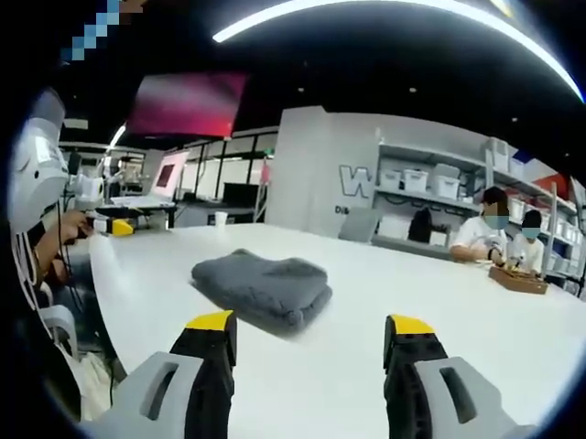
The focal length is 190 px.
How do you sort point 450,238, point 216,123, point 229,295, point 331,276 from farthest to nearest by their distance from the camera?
point 450,238 > point 216,123 > point 331,276 > point 229,295

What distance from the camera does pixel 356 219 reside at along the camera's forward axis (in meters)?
2.164

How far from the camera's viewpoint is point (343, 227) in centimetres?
226.1

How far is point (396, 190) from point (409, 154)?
63.2cm

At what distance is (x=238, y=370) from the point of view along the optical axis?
16.8cm

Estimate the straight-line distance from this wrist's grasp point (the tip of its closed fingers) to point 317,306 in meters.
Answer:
0.211

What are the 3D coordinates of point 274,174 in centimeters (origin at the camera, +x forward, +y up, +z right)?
(319.4, 93.2, -50.0)

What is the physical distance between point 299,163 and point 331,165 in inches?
20.60

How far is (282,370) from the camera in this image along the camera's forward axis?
182 millimetres

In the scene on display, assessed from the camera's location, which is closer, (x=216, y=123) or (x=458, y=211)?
(x=216, y=123)

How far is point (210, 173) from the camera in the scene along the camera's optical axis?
4551 mm

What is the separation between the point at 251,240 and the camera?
0.879 metres

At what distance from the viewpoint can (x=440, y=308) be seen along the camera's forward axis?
357 millimetres

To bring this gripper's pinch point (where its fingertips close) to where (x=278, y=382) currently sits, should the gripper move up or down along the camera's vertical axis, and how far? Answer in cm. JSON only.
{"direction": "down", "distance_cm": 11.3}

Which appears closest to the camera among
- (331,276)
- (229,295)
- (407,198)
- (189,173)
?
(229,295)

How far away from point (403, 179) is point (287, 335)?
2.445 meters

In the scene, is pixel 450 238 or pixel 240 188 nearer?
pixel 450 238

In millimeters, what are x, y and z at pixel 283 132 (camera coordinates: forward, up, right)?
(3107, 1706, -356)

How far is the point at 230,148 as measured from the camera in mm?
4331

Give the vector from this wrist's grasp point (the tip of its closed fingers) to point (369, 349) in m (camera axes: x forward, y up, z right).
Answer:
(0.103, -0.120, 0.084)

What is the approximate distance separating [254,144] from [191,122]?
371.9 cm

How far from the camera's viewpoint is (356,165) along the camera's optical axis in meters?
2.870

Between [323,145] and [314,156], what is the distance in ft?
0.839

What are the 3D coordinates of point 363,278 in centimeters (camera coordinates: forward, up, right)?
(55.3, -15.0, 17.9)

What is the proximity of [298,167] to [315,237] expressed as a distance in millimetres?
2117

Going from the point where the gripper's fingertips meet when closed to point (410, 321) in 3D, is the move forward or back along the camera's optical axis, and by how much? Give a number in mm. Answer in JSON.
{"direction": "back", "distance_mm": 39}

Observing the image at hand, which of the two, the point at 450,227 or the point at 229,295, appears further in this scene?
the point at 450,227
